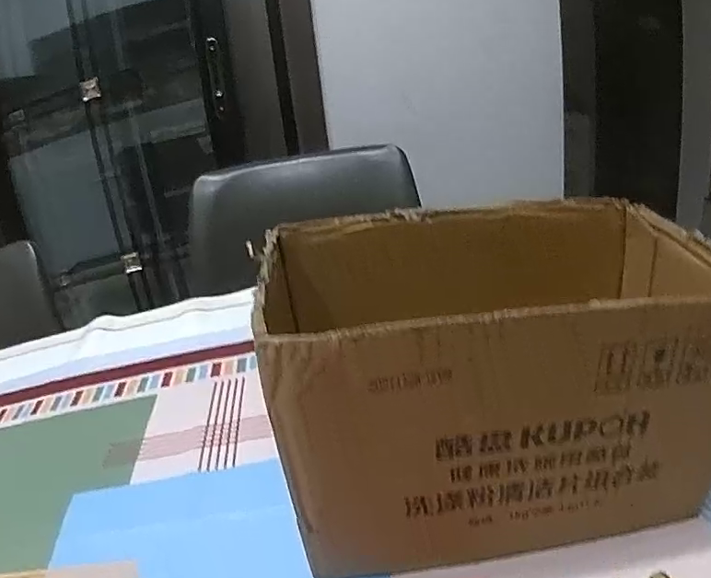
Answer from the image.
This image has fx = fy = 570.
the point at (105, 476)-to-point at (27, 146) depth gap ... 3.2 feet
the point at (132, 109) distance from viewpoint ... 4.5 feet
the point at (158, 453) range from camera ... 1.3 feet
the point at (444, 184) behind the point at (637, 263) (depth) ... 3.5 feet
